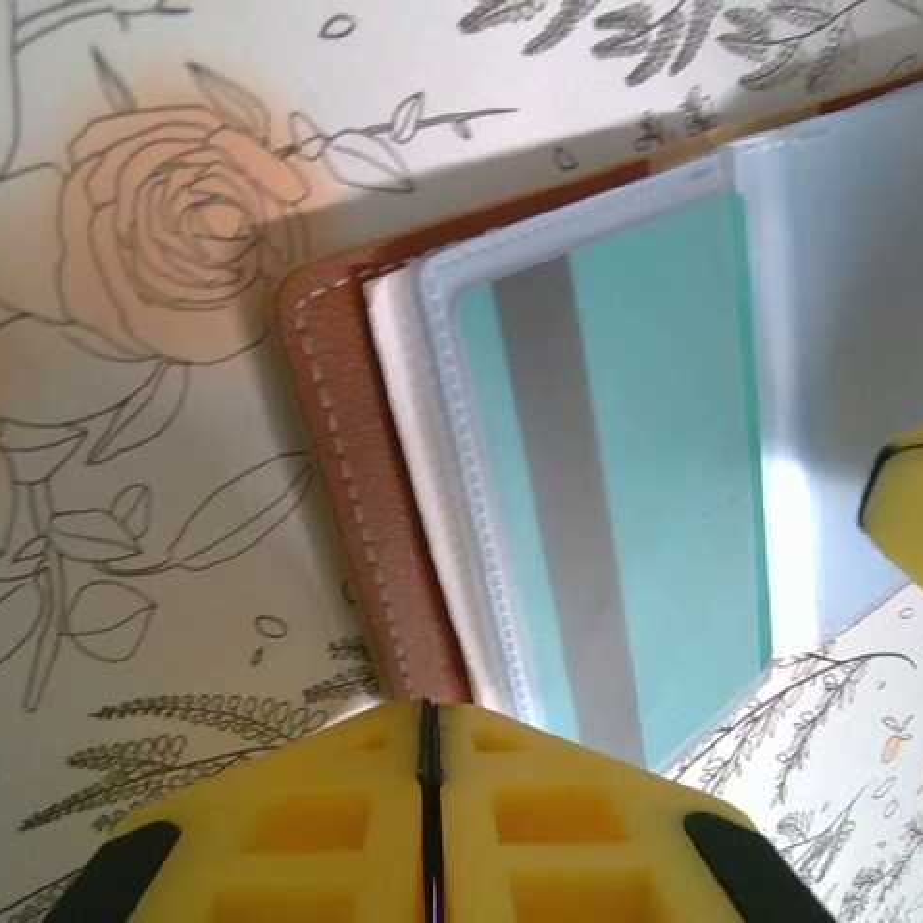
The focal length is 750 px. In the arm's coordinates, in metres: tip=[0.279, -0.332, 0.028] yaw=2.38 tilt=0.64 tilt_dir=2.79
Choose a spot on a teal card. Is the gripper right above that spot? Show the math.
Teal card: at (660, 441)
Spot straight below the gripper: (391, 705)
Error right in the image ≈ 0.042 m
Error up in the image ≈ 0.033 m
Image right, in the arm's axes = (cos(yaw), sin(yaw)) = (cos(2.38), sin(2.38)) = (-0.724, 0.690)
Image up, in the arm's axes = (-sin(yaw), cos(yaw)) = (-0.690, -0.724)
Move = error right × image right + error up × image up = 0.042 × (-0.724, 0.690) + 0.033 × (-0.690, -0.724) = (-0.053, 0.005) m
Target = tip + move = (0.279, -0.332) + (-0.053, 0.005) = (0.226, -0.327) m
Distance to move = √((-0.053)² + 0.005²) = 0.053 m
Lined up (within 0.02 m)? 0.053 ≥ 0.02, so no
